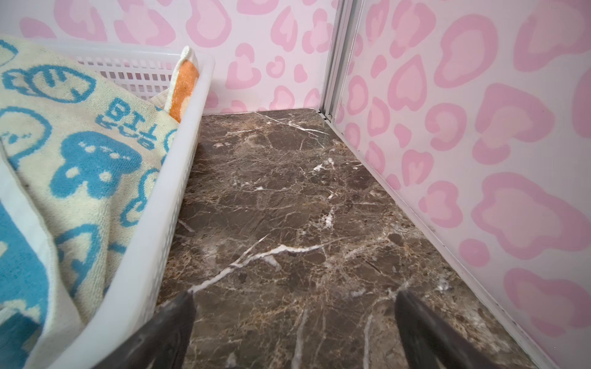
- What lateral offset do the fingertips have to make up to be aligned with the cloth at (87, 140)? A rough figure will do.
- Left 163 millimetres.
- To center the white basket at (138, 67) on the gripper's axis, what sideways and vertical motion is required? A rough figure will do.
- Left 247 millimetres; up 97 millimetres.
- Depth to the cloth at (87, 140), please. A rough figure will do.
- 165 millimetres.
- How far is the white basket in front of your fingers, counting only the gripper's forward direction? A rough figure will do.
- 319 millimetres.
